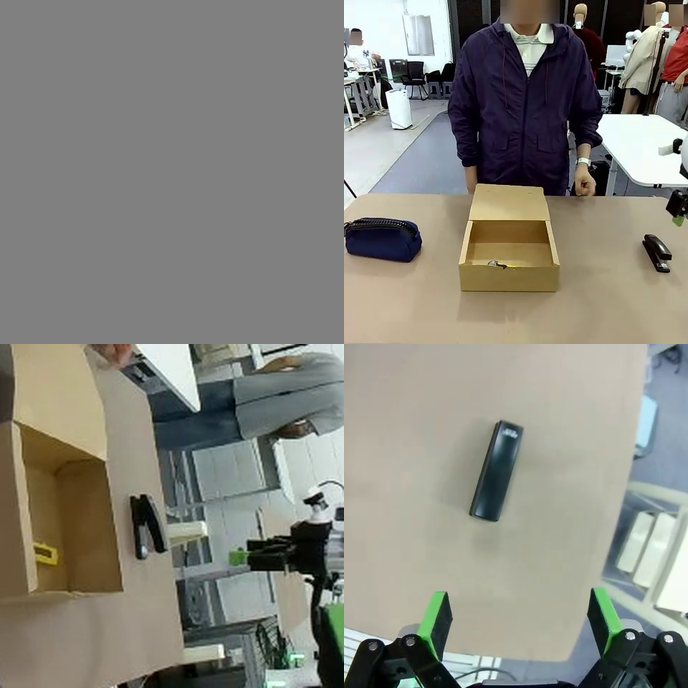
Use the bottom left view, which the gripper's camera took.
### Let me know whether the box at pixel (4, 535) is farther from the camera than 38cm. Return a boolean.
true

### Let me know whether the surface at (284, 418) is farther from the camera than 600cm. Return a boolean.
false

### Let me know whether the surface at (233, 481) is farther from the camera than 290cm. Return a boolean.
true

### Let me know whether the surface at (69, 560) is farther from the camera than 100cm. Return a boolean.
false

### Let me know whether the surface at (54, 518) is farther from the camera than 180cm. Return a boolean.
false

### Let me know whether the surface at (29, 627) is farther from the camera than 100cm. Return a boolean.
false

